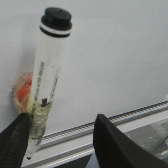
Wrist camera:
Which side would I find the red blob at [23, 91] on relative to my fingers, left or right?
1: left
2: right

1

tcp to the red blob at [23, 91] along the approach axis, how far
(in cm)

1.4 cm.

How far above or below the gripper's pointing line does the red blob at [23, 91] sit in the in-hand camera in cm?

Up by 1.8 cm.

